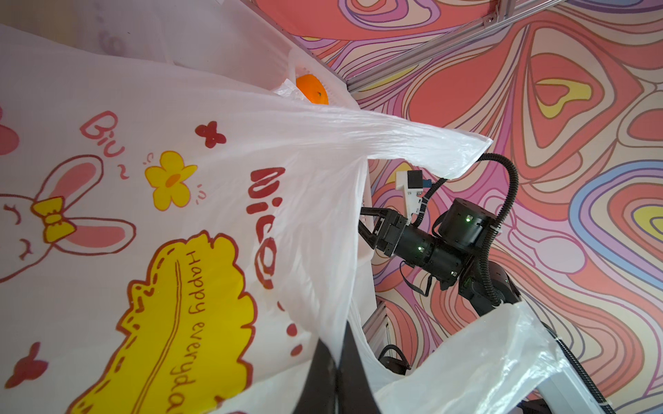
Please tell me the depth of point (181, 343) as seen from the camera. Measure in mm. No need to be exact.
174 mm
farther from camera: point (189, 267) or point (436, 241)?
point (436, 241)
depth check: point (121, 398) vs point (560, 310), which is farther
point (560, 310)
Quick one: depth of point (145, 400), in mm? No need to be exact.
159 mm
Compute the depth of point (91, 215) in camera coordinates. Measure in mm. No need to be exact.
184 mm
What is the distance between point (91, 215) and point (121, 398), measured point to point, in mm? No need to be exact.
128 mm
